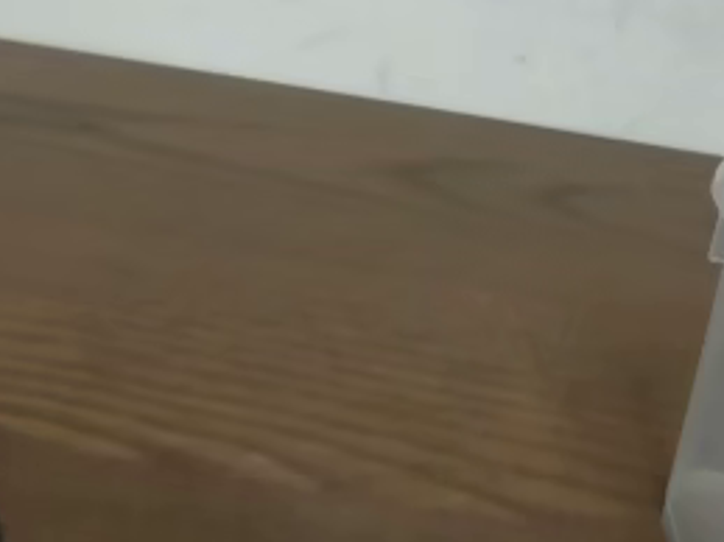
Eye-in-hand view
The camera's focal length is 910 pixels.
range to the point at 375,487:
32.8 centimeters
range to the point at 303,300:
41.8 centimeters
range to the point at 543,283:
45.1 centimeters
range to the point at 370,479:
33.1 centimeters
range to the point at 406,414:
36.1 centimeters
